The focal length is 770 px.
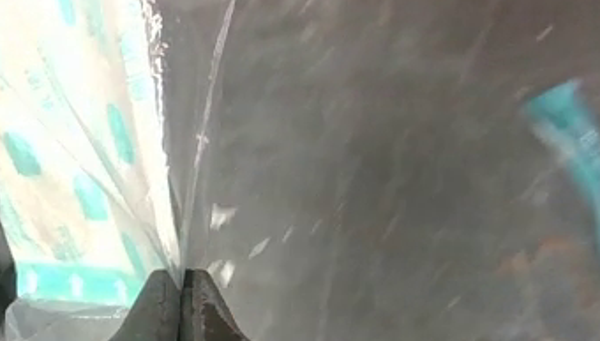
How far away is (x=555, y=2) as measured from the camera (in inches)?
13.22

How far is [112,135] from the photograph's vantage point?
15.2 centimetres

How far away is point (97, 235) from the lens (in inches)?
6.26

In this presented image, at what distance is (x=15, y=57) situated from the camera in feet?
0.51

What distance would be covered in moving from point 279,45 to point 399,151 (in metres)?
0.07

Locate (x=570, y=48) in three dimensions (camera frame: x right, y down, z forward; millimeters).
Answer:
(108, -49, 331)

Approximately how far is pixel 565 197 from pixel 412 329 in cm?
7.9

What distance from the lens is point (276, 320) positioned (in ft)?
1.04

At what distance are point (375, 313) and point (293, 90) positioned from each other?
10.2 centimetres

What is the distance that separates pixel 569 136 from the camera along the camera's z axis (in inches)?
12.51

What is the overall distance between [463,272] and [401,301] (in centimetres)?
2.7

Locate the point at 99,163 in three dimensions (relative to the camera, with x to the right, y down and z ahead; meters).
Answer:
(-0.042, -0.001, 0.154)

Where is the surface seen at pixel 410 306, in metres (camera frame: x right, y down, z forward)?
(0.043, 0.055, 0.313)

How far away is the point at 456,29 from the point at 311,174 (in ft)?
0.28

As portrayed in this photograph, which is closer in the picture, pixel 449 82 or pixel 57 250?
pixel 57 250

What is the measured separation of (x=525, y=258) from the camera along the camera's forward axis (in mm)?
313

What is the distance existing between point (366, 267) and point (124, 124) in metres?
0.19

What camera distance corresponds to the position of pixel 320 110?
0.34 metres

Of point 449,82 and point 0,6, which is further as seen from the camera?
point 449,82

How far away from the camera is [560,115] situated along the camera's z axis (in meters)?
0.32
